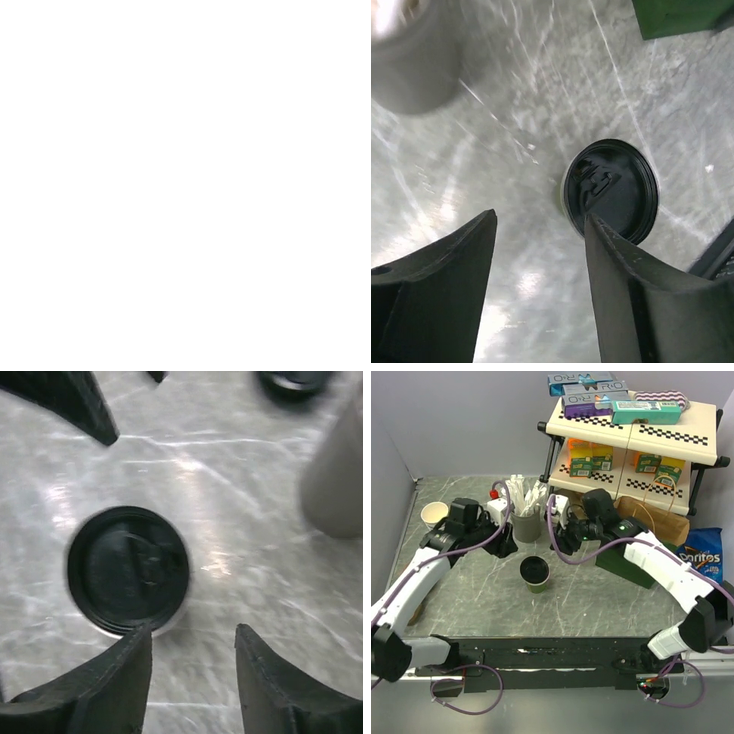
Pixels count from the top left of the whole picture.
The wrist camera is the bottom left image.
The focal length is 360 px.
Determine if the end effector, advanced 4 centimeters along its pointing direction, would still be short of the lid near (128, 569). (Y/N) Y
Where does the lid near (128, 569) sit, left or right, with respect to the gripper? left
